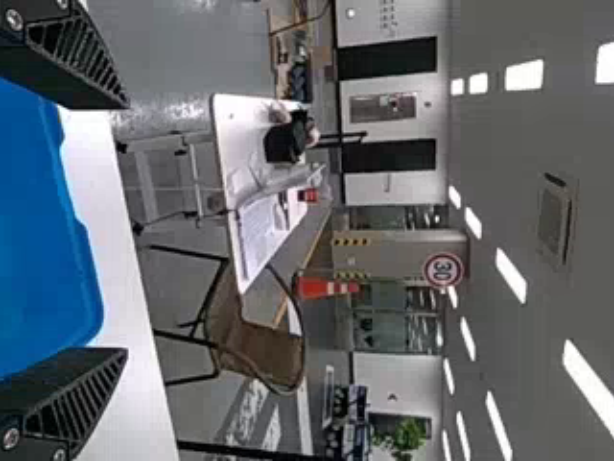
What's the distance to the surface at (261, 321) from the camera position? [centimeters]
Roughly 407.2 centimeters.

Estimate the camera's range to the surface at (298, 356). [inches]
The depth is 80.7 inches.

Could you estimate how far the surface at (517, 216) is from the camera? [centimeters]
524.6 centimeters.

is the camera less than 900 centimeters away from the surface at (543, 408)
yes

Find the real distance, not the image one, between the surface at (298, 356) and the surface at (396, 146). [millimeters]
The distance is about 8337 millimeters.

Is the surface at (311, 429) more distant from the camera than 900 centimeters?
no

